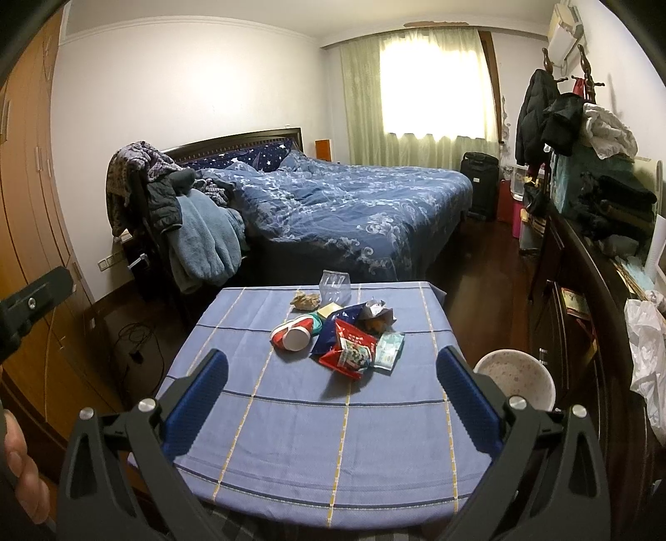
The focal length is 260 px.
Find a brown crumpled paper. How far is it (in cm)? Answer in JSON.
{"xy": [306, 301], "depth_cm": 57.2}
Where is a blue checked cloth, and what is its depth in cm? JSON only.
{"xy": [291, 436], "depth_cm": 31.4}
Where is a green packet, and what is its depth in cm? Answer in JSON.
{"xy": [389, 349], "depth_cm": 43.8}
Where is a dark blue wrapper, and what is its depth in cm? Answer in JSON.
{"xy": [326, 338], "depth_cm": 45.2}
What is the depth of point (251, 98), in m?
2.261
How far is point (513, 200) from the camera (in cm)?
204.6
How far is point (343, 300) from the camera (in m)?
0.603
